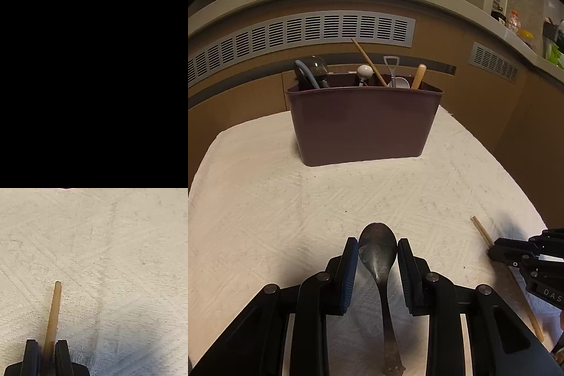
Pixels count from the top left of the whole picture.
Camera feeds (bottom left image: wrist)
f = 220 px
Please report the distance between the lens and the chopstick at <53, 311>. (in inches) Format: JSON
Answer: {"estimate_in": 5.5}
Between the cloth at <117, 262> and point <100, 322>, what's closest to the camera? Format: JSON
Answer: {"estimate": "point <100, 322>"}
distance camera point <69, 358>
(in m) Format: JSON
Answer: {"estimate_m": 0.101}
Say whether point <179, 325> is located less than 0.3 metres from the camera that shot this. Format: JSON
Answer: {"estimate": true}
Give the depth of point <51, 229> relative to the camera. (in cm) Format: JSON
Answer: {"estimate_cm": 18.1}
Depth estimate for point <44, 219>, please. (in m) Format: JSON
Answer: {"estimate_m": 0.189}
